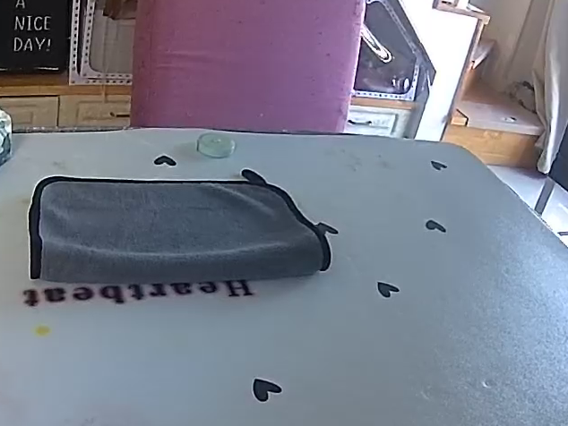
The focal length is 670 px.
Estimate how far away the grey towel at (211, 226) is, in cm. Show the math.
Physical span ≈ 29.9 cm
Endpoints: (30, 232), (312, 223)
Span in pixels = √((312 − 30)² + (232 − 223)²) = 282 px
Distance from the camera = focal length × physical span / span in pixels = 670 × 29.9 / 282 = 71.0 cm
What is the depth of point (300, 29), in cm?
203.2
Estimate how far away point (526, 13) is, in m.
2.87
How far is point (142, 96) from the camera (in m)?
2.03
